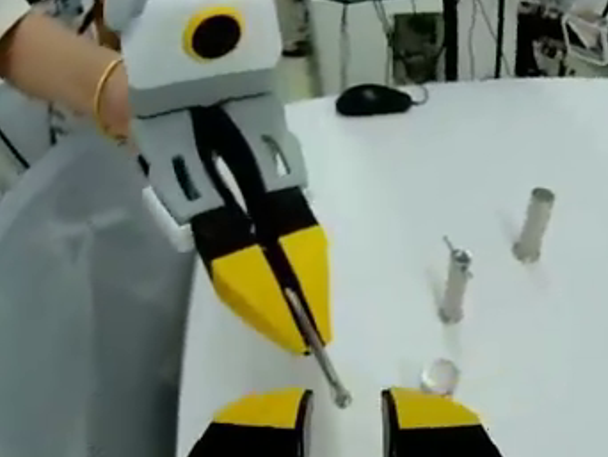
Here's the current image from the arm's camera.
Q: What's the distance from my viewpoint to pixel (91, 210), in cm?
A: 28.9 centimetres
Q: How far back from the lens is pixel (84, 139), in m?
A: 0.287 metres
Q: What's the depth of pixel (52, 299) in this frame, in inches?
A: 9.3 inches
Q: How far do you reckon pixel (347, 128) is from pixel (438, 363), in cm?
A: 38.1 centimetres
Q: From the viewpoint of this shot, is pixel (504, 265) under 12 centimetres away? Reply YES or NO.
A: NO
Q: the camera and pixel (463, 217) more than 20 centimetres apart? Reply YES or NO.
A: YES
